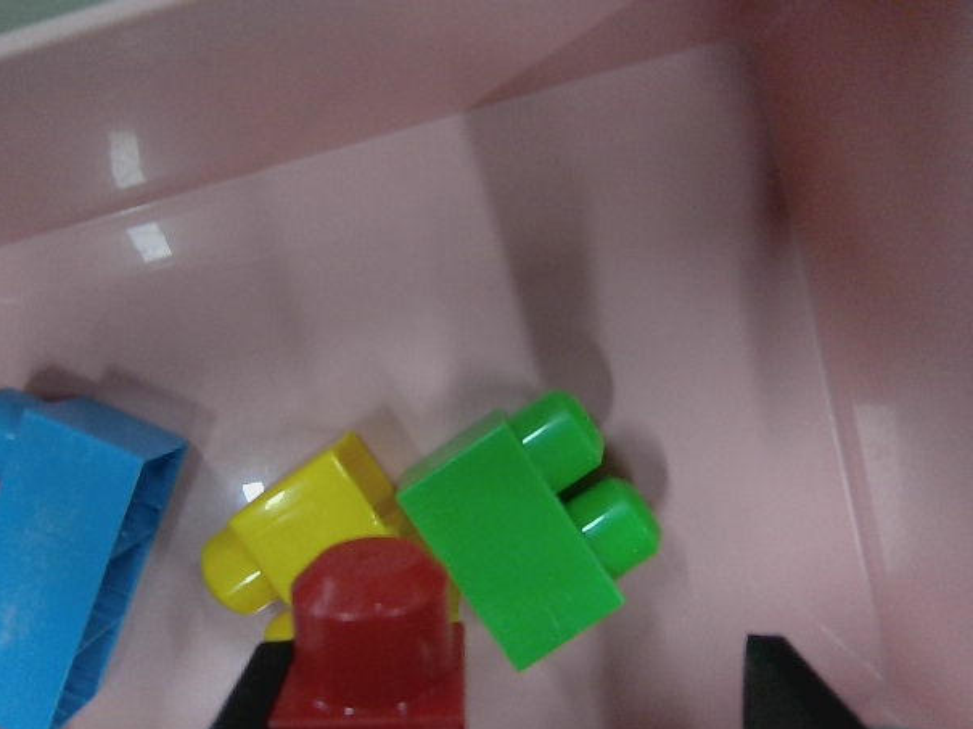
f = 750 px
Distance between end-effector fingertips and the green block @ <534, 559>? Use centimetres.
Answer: 5.4
